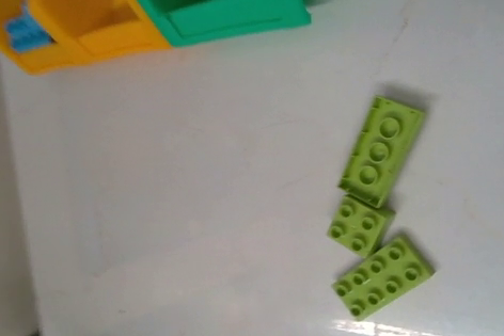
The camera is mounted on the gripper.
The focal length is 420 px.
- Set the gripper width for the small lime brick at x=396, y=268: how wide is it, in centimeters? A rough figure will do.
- 3 centimeters
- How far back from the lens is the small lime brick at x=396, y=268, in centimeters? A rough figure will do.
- The depth is 27 centimeters.
